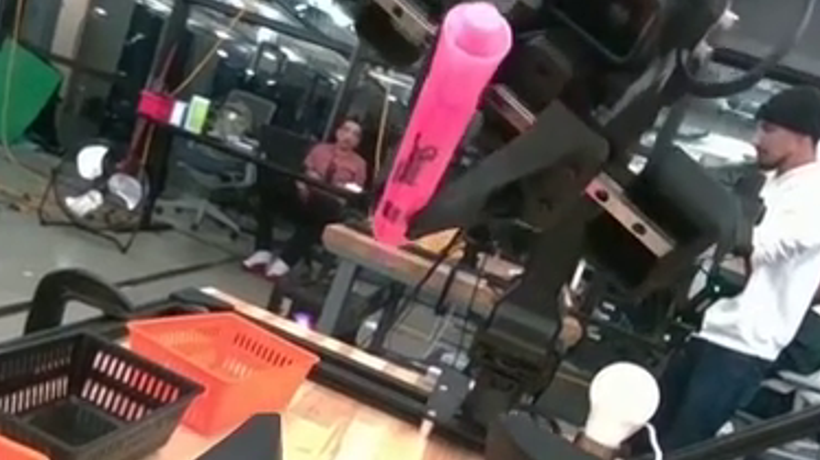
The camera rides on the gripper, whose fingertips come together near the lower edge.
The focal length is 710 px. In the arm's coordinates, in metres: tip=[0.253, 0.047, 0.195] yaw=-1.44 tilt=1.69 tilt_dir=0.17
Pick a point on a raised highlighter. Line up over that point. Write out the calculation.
Raised highlighter: at (437, 112)
Going straight down, the gripper lands: below the picture
Gap right in the picture ≈ 0.003 m
Gap up in the picture ≈ 0.116 m
Picture right, in the arm's axes = (cos(yaw), sin(yaw)) = (cos(-1.44), sin(-1.44)) = (0.130, -0.991)
Picture up, in the arm's axes = (-sin(yaw), cos(yaw)) = (0.991, 0.130)
Move = gap right × picture right + gap up × picture up = 0.003 × (0.130, -0.991) + 0.116 × (0.991, 0.130) = (0.115, 0.012) m
Target = tip + move = (0.253, 0.047) + (0.115, 0.012) = (0.368, 0.059) m
Length of the move = √(0.115² + 0.012²) = 0.116 m
Already lined up (within 0.02 m)? 0.116 ≥ 0.02, so no
